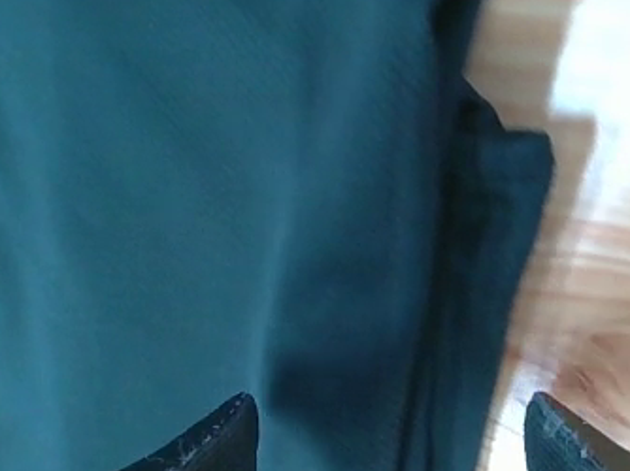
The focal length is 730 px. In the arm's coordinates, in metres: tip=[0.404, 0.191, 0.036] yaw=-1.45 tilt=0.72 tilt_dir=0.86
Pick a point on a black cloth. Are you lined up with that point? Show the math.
Black cloth: at (168, 157)
Spot straight below the gripper: (397, 410)
Offset right in the image ≈ -0.066 m
Offset up in the image ≈ 0.046 m
Image right, in the arm's axes = (cos(yaw), sin(yaw)) = (cos(-1.45), sin(-1.45)) = (0.121, -0.993)
Image up, in the arm's axes = (-sin(yaw), cos(yaw)) = (0.993, 0.121)
Move = offset right * image right + offset up * image up = -0.066 * (0.121, -0.993) + 0.046 * (0.993, 0.121) = (0.038, 0.071) m
New position = tip + move = (0.404, 0.191) + (0.038, 0.071) = (0.442, 0.262) m
Length of the move = sqrt(0.038^2 + 0.071^2) = 0.081 m
Lined up (within 0.02 m)? 0.081 >= 0.02, so no
